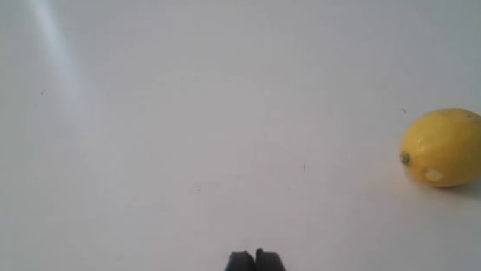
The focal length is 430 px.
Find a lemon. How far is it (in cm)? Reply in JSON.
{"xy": [448, 147], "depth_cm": 28.7}
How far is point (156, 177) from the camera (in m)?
0.339
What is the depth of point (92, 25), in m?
0.569
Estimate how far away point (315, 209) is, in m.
0.309
